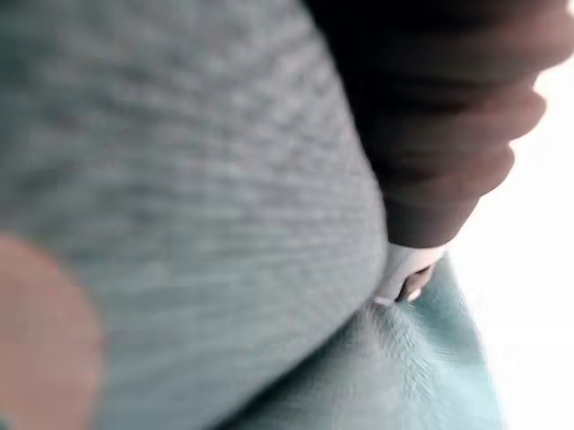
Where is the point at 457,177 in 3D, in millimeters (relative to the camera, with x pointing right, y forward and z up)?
(61, 100, 16)

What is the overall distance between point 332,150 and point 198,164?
3.1 cm

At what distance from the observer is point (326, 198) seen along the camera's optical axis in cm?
6.1

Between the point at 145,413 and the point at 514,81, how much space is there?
0.380 feet

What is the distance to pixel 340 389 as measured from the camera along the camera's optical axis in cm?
6.3

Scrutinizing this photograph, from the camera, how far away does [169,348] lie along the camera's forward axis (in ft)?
0.10

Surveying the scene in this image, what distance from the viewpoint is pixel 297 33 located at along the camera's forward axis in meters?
0.05

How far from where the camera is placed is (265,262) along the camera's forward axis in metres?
0.05

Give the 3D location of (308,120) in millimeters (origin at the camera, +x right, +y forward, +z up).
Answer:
(3, 54, 20)

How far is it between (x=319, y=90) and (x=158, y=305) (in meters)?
0.05

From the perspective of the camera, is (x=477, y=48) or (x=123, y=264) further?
(x=477, y=48)

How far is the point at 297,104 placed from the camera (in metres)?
0.05

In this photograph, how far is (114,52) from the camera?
0.03m

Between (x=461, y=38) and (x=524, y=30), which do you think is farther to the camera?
(x=524, y=30)

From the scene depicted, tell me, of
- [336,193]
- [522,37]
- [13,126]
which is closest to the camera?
[13,126]

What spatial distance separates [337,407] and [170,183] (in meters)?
0.06

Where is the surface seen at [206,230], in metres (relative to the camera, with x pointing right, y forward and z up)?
(-0.014, 0.043, -0.001)

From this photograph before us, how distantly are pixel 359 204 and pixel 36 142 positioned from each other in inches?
2.47

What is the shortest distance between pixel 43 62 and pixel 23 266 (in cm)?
1.9

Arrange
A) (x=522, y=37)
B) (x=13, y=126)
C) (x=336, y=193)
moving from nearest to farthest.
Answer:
(x=13, y=126) < (x=336, y=193) < (x=522, y=37)

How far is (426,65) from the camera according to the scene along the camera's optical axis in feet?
0.24

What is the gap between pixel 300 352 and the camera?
63 millimetres
